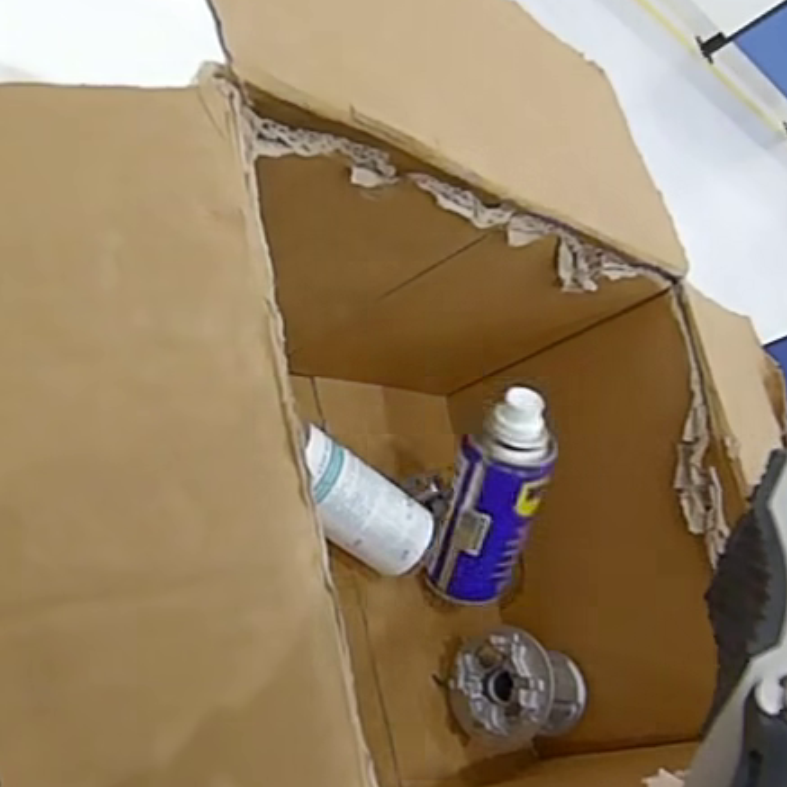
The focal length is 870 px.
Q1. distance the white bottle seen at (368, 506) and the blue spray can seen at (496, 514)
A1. About 6.7 cm.

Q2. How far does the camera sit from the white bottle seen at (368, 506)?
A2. About 39.2 cm.

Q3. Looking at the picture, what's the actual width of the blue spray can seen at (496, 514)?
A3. About 4.2 cm.

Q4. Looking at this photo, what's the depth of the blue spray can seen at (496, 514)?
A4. About 41.5 cm.

